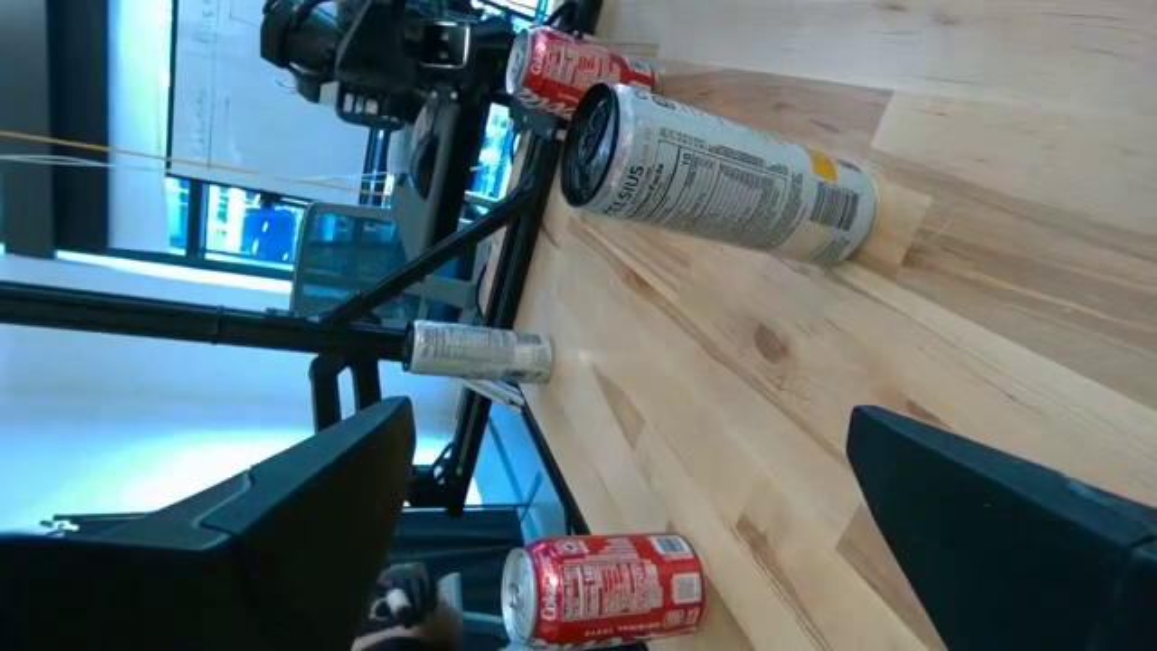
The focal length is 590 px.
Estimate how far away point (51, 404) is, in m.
2.74
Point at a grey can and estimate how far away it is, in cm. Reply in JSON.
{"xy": [447, 349], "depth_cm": 63.0}
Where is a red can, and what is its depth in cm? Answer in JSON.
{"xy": [601, 590], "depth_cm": 34.8}
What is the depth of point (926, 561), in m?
0.09
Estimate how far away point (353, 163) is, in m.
2.82
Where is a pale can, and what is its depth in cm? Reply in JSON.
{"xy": [673, 169], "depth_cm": 25.0}
